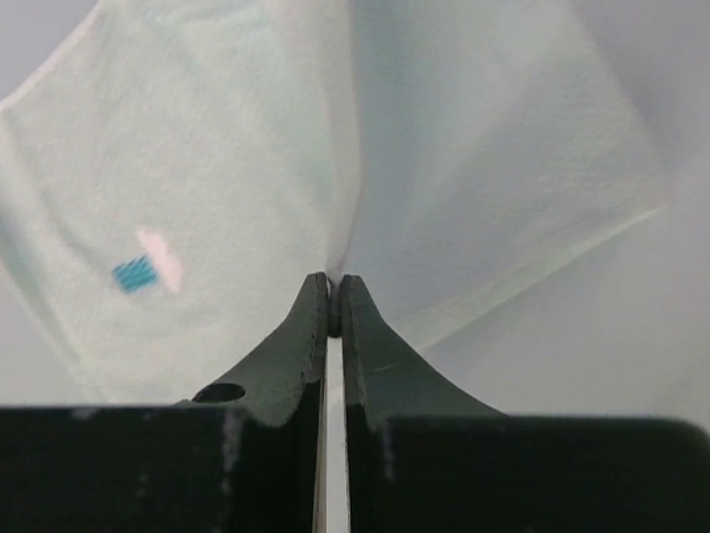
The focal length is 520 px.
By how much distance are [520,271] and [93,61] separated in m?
0.237

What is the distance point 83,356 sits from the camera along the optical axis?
0.271 meters

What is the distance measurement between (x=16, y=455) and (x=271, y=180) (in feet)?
0.725

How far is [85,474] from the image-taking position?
0.037 metres

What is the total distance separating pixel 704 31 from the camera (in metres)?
0.222

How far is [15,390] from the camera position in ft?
0.922

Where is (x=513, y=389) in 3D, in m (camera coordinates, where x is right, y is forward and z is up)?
(0.073, 0.238, -0.057)

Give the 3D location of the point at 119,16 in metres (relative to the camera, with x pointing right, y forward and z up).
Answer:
(-0.120, 0.260, 0.127)

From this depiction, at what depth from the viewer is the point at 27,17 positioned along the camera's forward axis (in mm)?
269

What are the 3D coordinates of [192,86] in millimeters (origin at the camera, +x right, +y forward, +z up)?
(-81, 255, 89)

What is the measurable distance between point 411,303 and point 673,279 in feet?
0.371

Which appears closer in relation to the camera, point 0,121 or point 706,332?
point 706,332

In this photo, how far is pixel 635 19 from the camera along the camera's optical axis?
0.226m

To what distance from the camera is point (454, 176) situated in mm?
239

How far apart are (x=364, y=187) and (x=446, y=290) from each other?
0.062 m

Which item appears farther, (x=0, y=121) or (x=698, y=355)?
(x=0, y=121)

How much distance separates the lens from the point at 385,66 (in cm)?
24.2

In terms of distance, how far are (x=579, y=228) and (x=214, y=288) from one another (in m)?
0.173

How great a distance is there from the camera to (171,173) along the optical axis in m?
0.258

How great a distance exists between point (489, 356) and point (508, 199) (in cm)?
7.2
